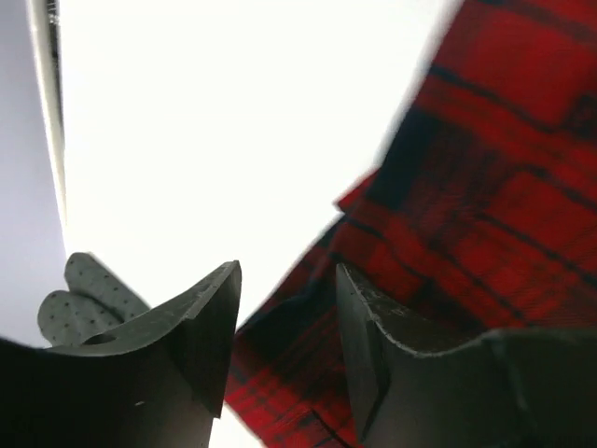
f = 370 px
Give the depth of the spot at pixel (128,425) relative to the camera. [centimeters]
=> 5.7
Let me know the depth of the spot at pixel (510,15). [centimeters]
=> 12.3
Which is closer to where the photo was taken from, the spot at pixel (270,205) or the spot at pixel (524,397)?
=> spot at pixel (524,397)
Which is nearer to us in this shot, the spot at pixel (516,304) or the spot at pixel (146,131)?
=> spot at pixel (516,304)
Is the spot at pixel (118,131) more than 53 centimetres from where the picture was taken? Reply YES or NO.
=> NO
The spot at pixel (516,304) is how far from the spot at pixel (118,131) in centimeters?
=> 33.3
